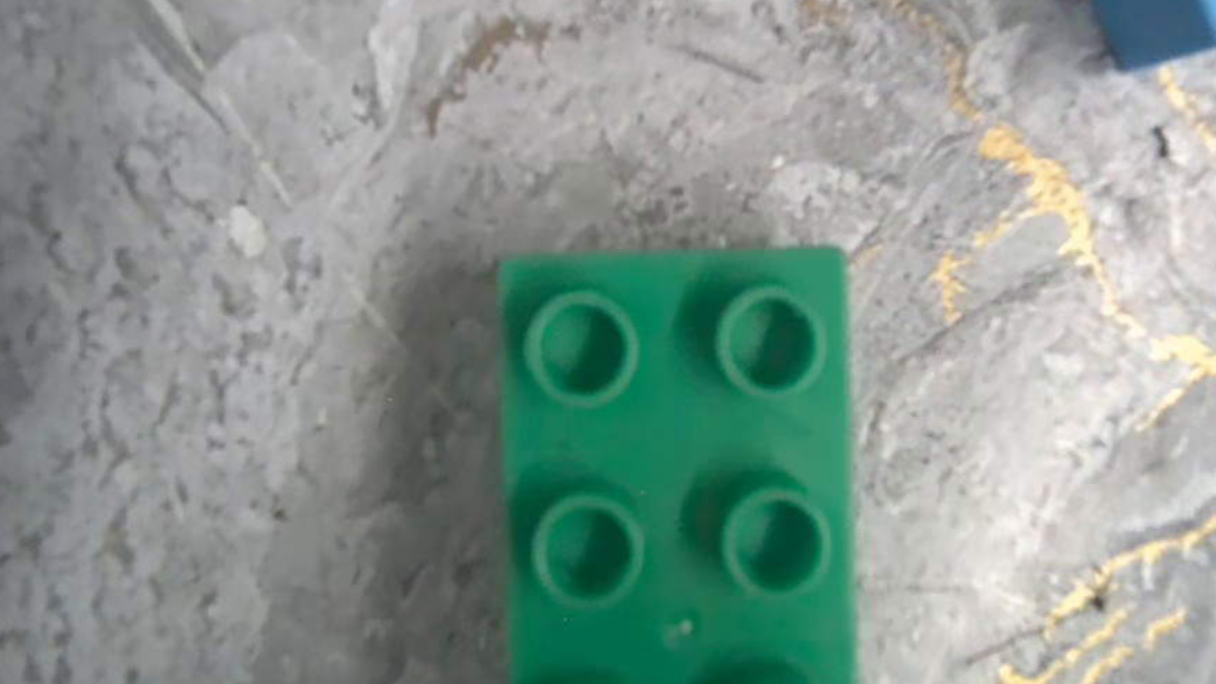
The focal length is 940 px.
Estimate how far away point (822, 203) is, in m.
0.109
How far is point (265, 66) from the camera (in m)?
0.104
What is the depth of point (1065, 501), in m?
0.114
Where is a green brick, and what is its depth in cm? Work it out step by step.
Location: (677, 364)
Edges: (512, 634), (853, 625)
Size in the image = sqrt((853 - 512)**2 + (634 - 625)**2) = 341 px
Real size ~ 3.0 cm
Depth = focal length * real size / size in the image = 940 * 3.0 / 341 = 8.3 cm
